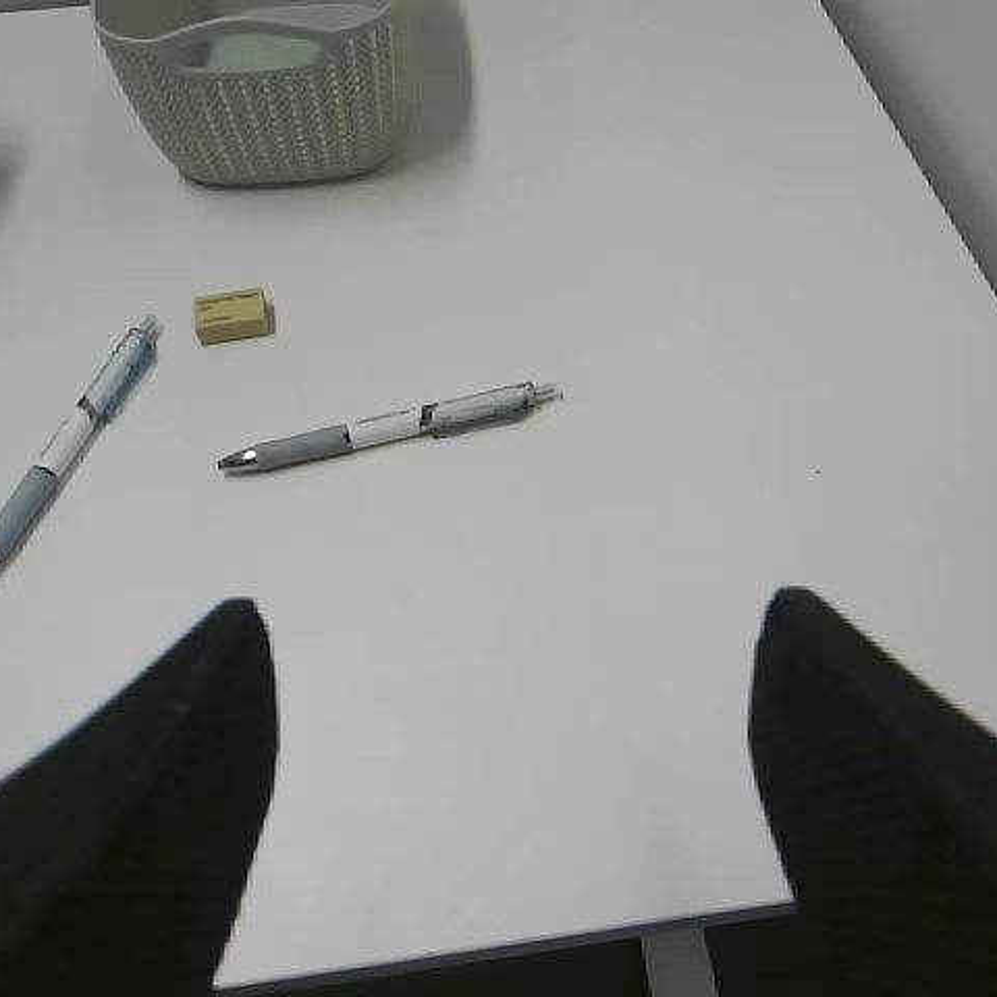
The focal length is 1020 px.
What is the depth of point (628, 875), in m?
0.323
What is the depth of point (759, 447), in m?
0.424
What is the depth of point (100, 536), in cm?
40.4
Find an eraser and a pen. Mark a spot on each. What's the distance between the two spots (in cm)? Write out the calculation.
Eraser: at (229, 316), depth ≈ 46.2 cm
Pen: at (133, 354), depth ≈ 45.4 cm
Difference across the image ≈ 4.3 cm
Depth difference = 46.2 - 45.4 = 0.8 cm
Total distance = √(difference across the image² + depth difference²) = √(4.3² + 0.8²) = 4.4 cm
